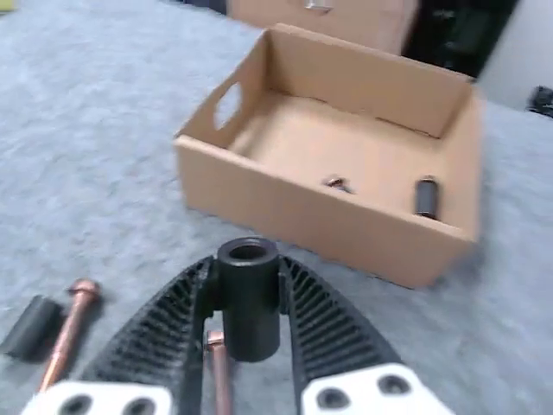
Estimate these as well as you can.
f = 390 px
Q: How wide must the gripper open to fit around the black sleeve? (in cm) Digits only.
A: 2.0
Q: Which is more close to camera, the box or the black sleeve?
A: black sleeve
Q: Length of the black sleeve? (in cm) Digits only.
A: 4.2
